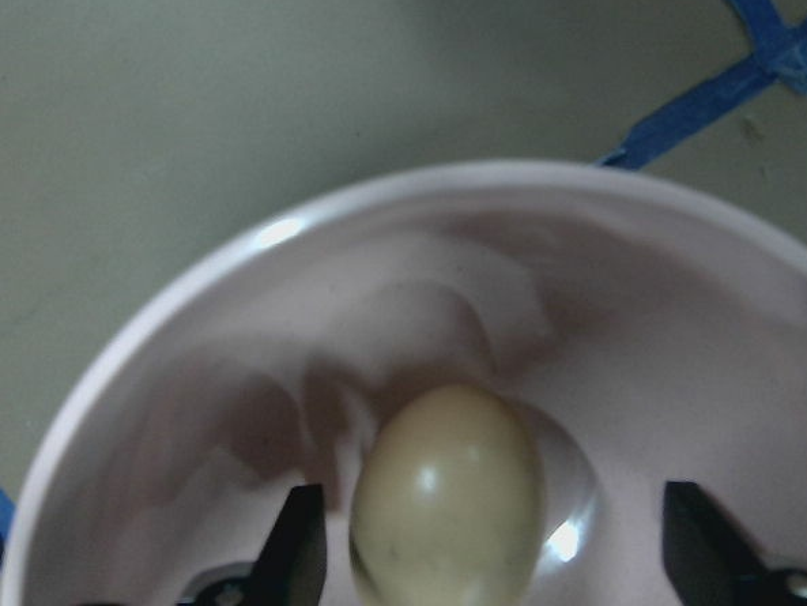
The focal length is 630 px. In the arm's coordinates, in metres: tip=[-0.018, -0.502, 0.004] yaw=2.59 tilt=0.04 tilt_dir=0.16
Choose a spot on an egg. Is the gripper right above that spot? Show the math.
Egg: at (449, 496)
Spot straight below the gripper: (487, 507)
Error right in the image ≈ -0.010 m
Error up in the image ≈ 0.018 m
Image right, in the arm's axes = (cos(yaw), sin(yaw)) = (cos(2.59), sin(2.59)) = (-0.852, 0.524)
Image up, in the arm's axes = (-sin(yaw), cos(yaw)) = (-0.524, -0.852)
Move = error right * image right + error up * image up = -0.010 * (-0.852, 0.524) + 0.018 * (-0.524, -0.852) = (-0.001, -0.021) m
Goal = tip + move = (-0.018, -0.502) + (-0.001, -0.021) = (-0.019, -0.523) m
Distance to move = sqrt((-0.001)^2 + (-0.021)^2) = 0.021 m
Lined up (within 0.02 m)? 0.021 >= 0.02, so no
